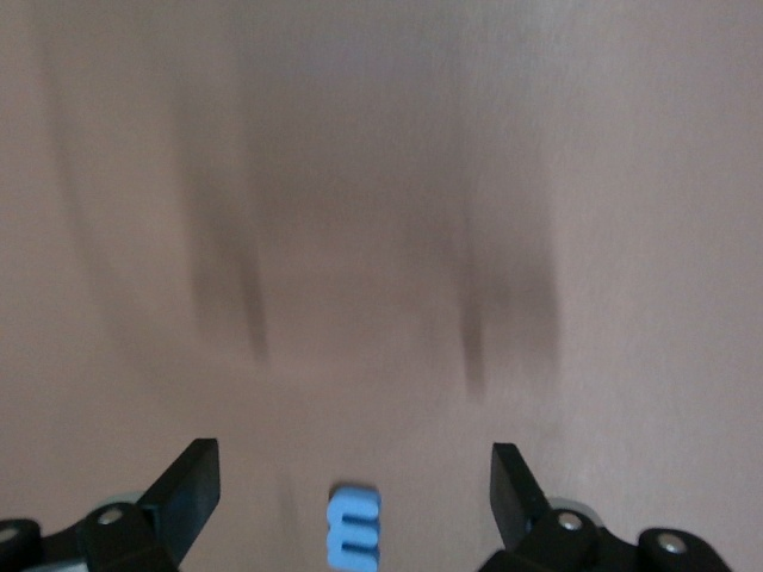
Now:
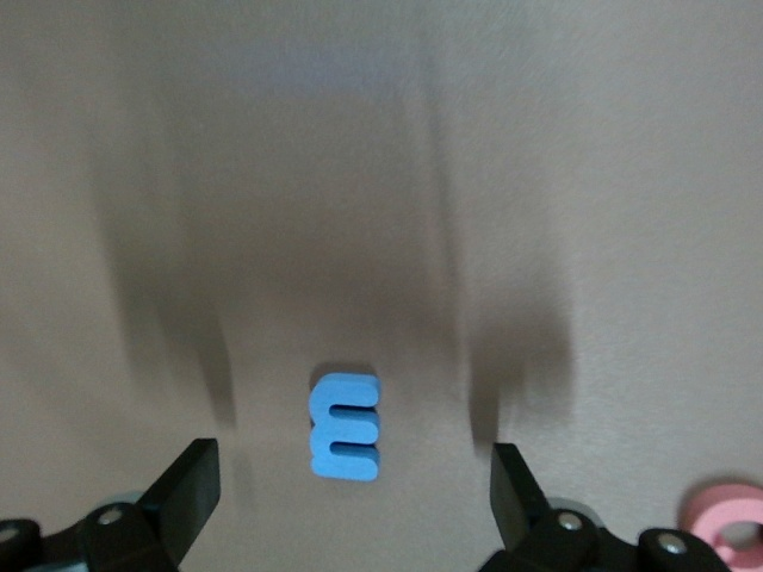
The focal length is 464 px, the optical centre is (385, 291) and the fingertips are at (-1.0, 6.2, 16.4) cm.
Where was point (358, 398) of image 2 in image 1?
[363, 512]
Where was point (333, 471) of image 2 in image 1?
[343, 564]
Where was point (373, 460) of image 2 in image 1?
[374, 560]
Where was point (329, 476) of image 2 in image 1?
[340, 567]
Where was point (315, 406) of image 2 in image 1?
[331, 516]
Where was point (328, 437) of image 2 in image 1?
[340, 540]
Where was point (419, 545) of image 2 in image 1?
out of view
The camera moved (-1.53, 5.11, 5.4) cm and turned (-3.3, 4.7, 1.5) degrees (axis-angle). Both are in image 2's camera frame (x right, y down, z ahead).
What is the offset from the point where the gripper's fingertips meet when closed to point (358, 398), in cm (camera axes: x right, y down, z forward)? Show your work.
Match in image 1: (363, 512)
Lens distortion: small
Corrected for the turn = (363, 512) rotated by (3.3, -4.7, -1.5) degrees = (331, 482)
Shift in y = 482 − 398 = 84 px
Pixels from centre = 482 − 291 = 191 px
Depth = (focal length × move down − pixels from centre × move ahead) / shift = (464 × 5.11 − 191 × 5.4) / 84 = (2371.04 − 1031.4) / 84 = 1339.64 / 84 = 15.9 cm
Right of the camera = (x − centre x) × depth / focal length = (358 − 385) × 15.9 / 464 = -0.9 cm
Down from the camera = (y − centre y) × depth / focal length = (398 − 291) × 15.9 / 464 = 3.7 cm
Offset = (right, down, depth) − fingertips = (-0.9, 3.7, 15.9) − (-1.0, 6.2, 16.4) = (0.1, -2.5, -0.5) cm
Is that point where the fingertips would close? no
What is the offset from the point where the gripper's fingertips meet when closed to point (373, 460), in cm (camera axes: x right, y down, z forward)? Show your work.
Match in image 1: (374, 560)
Lens distortion: small
Corrected for the turn = (374, 560) rotated by (3.3, -4.7, -1.5) degrees = (343, 527)
Shift in y = 527 − 460 = 67 px
Pixels from centre = 527 − 291 = 236 px
Depth = (focal length × move down − pixels from centre × move ahead) / shift = (464 × 5.11 − 236 × 5.4) / 67 = (2371.04 − 1274.4) / 67 = 1096.64 / 67 = 16.4 cm
Right of the camera = (x − centre x) × depth / focal length = (373 − 385) × 16.4 / 464 = -0.4 cm
Down from the camera = (y − centre y) × depth / focal length = (460 − 291) × 16.4 / 464 = 6.0 cm
Offset = (right, down, depth) − fingertips = (-0.4, 6.0, 16.4) − (-1.0, 6.2, 16.4) = (0.6, -0.2, 0.0) cm
Is that point where the fingertips would close? yes
